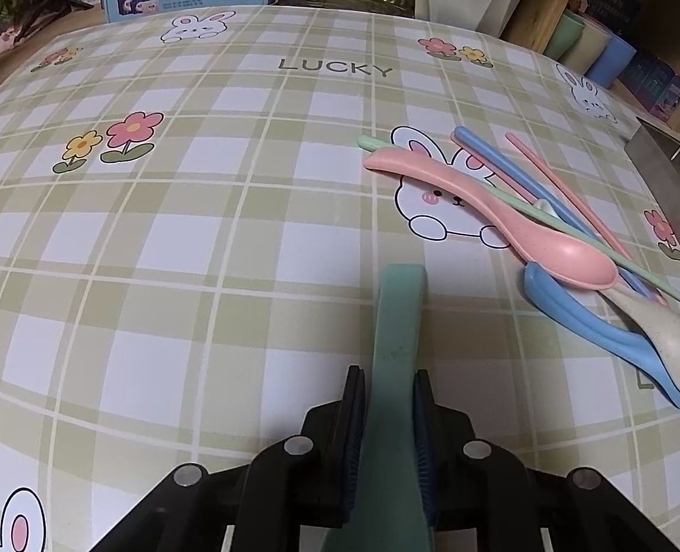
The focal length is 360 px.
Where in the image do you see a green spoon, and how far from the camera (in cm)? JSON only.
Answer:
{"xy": [391, 461], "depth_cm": 10.4}

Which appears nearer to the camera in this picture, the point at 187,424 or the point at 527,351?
the point at 187,424

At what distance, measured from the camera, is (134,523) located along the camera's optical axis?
0.05 m

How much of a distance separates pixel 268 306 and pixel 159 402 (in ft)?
0.19

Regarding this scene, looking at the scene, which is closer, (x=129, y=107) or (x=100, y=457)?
(x=100, y=457)

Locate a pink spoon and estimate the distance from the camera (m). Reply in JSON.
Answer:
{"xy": [506, 216], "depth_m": 0.165}

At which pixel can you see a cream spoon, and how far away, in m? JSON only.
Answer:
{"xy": [666, 343], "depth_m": 0.127}

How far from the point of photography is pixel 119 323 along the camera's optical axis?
131 millimetres

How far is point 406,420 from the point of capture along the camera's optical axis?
11.2cm

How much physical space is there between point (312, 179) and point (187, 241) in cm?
7.0

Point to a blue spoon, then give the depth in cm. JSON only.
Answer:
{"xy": [583, 325], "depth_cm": 14.8}

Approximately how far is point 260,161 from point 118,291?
0.327ft

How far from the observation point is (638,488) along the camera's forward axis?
10.7cm

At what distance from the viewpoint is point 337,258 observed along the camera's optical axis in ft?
0.52

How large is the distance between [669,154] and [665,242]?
0.17m

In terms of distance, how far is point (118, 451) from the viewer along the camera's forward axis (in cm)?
10.5

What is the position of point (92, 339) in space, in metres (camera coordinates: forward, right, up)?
(0.126, -0.105, -0.025)

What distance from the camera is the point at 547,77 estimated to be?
32.6 centimetres

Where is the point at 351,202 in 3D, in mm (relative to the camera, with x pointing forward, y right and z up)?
(178, 5, 37)

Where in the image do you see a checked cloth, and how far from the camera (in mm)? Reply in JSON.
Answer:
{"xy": [199, 201], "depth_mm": 169}

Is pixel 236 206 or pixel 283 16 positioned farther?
pixel 283 16

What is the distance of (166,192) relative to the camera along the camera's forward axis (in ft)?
0.56
